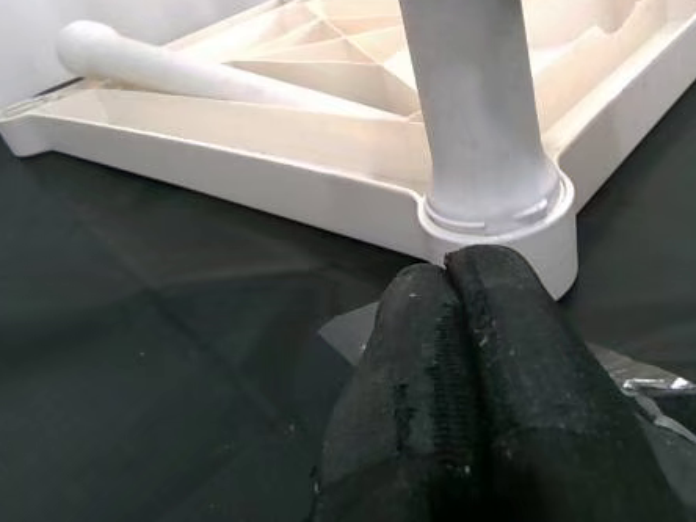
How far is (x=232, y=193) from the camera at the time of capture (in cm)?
34.6

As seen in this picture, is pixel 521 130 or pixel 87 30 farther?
pixel 87 30

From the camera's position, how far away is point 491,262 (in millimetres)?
88

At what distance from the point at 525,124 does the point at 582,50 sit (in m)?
0.123

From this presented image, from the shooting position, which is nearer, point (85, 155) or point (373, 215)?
point (373, 215)

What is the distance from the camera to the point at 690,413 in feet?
0.515

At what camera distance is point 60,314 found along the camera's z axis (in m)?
0.307

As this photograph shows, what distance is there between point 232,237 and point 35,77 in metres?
0.535

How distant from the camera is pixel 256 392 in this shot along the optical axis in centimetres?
21.8

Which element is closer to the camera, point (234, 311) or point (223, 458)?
point (223, 458)

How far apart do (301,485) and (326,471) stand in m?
0.123

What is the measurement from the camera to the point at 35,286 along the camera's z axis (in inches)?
13.42

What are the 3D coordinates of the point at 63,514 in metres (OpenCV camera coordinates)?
(-0.084, 0.075, 0.200)

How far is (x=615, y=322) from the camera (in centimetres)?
19.1

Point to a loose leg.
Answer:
[192,74]

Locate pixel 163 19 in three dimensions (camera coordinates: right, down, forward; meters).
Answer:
(-0.229, -0.300, 0.785)

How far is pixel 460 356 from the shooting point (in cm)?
7.0

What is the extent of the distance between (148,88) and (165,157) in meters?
0.138
